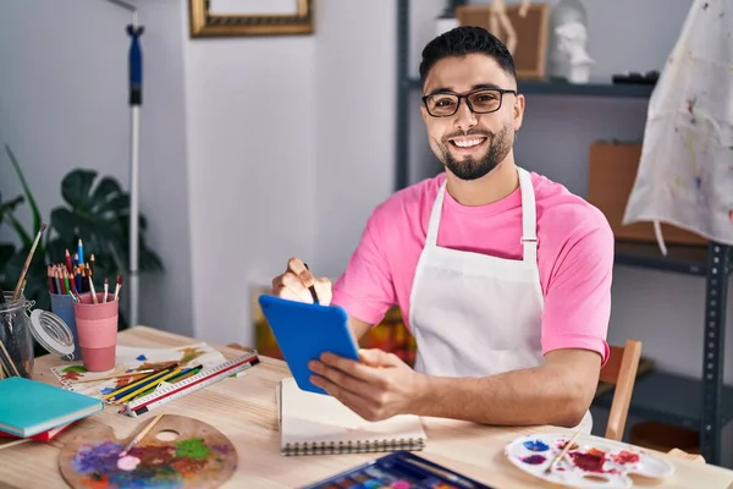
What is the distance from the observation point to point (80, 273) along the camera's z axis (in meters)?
1.84

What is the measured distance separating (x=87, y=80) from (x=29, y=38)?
30cm

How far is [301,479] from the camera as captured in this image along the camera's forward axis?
138 centimetres

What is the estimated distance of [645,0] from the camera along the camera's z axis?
2900 millimetres

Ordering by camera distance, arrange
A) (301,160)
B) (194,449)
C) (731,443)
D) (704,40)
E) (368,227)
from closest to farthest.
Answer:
(194,449), (368,227), (704,40), (731,443), (301,160)

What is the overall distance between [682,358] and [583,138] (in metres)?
0.72

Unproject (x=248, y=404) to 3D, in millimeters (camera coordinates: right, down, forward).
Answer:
(-195, 264, 1676)

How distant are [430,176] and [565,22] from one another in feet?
2.30

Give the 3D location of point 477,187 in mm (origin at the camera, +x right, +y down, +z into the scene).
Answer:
(213, -109, 1945)

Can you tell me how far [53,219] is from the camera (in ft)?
9.95

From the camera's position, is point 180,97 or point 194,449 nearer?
point 194,449

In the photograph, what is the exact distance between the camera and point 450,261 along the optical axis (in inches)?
76.5

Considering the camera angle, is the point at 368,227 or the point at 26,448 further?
the point at 368,227

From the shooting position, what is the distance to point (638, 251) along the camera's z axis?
2773mm

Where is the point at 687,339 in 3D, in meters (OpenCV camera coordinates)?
(0.95, 0.28, 2.98)

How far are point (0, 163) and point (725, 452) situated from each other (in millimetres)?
2653

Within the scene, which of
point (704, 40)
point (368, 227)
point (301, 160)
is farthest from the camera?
point (301, 160)

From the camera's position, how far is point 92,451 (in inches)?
58.1

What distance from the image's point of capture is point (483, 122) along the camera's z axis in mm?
1875

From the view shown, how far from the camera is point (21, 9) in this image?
137 inches

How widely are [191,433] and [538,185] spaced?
0.82 metres

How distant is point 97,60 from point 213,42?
440 millimetres

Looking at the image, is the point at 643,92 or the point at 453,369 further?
the point at 643,92
